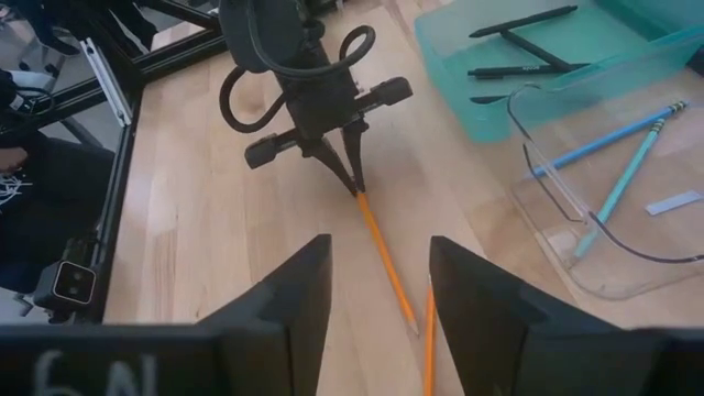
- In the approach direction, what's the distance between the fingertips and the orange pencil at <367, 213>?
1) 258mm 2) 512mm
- 1
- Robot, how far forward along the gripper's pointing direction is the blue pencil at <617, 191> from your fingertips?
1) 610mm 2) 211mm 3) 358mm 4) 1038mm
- 2
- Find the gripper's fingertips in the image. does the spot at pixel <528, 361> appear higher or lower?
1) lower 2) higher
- 1
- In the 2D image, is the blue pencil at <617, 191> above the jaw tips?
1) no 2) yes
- 2
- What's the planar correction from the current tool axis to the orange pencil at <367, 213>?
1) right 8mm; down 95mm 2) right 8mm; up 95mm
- 1
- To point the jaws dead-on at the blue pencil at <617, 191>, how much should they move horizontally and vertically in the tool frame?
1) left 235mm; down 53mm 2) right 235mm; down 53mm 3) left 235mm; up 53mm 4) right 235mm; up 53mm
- 2
